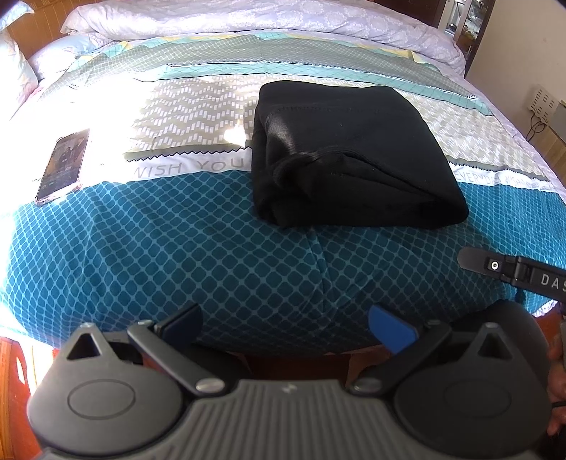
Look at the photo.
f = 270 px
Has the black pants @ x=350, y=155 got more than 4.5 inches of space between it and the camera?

Yes.

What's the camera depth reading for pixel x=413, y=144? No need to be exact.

Pixel x=413, y=144 sits about 10 inches away.

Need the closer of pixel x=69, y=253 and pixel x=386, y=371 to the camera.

It looks like pixel x=386, y=371 is nearer.

